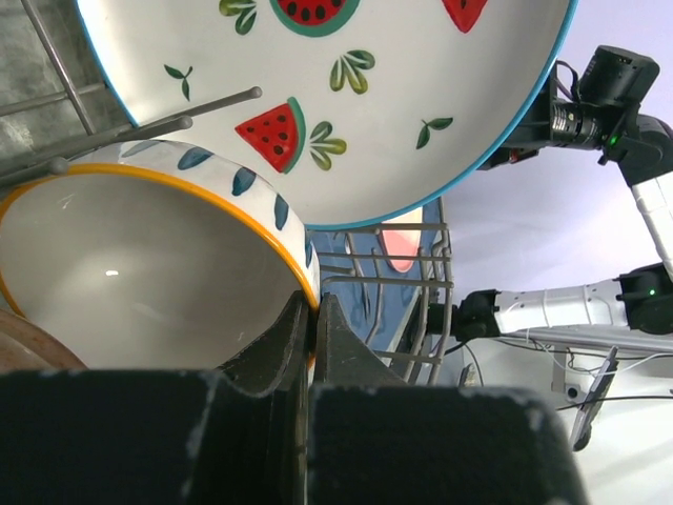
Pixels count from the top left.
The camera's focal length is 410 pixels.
I want to know how far the spot at (357,238) is from the camera. Use m. Leave out the unit. -> 0.534
I want to know how far the spot at (269,80) is from the camera. Use m. Leave out the unit. -> 0.190
I want to know how far the spot at (486,37) is from the camera. Use m. Leave out the unit. -> 0.157
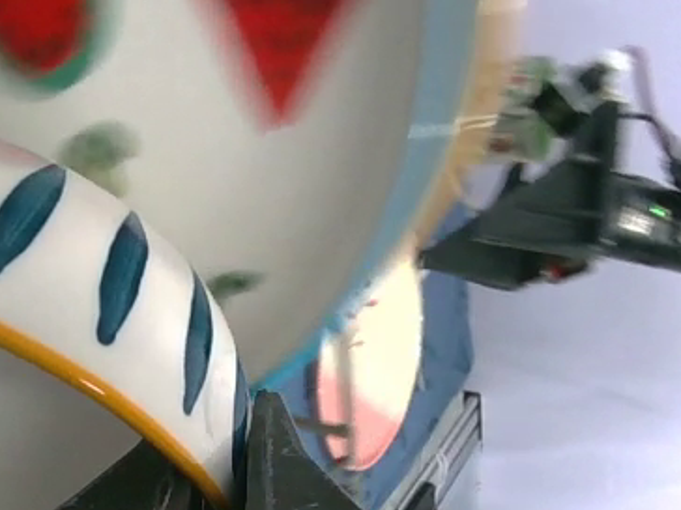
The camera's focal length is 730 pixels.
I want to know how far the spot at (126,116) is from the camera. Use m. Leave out the unit. -> 0.164
I want to know how far the spot at (376,2) is from the camera. Use m. Leave out the unit. -> 0.137
I want to know how far the spot at (64,114) is from the camera. Use m. Leave out the unit. -> 0.169
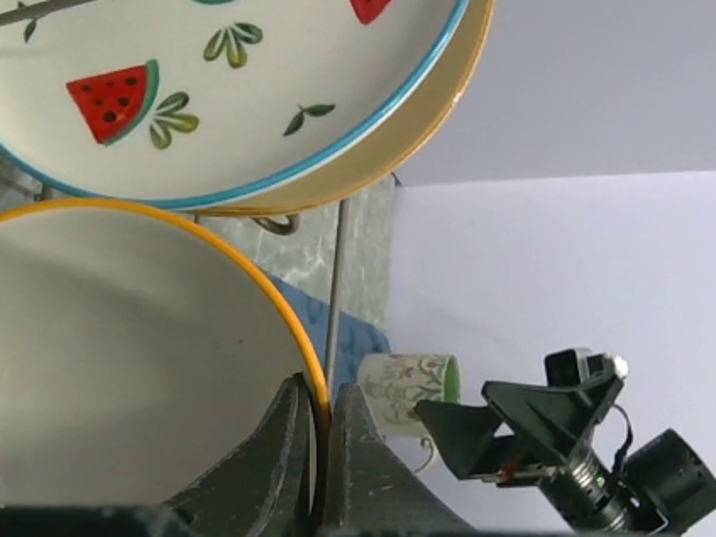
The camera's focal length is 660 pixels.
I want to know how far the spot at (71,87) is from the camera. Use m. Leave out the unit. -> 0.243
I want to know how far the spot at (420,92) is from the camera. Use m. Leave out the unit. -> 0.240
I want to know how far the spot at (574,475) is from the camera. Use m. Leave out the unit. -> 0.528
